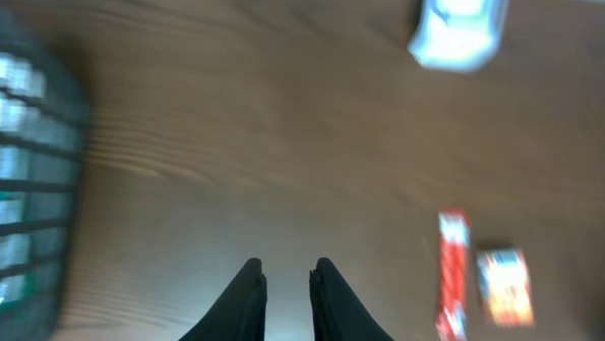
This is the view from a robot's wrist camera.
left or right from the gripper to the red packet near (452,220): Right
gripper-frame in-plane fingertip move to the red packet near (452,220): Right by 22.3 cm; down by 19.7 cm
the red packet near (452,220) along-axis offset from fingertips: 28.9 cm
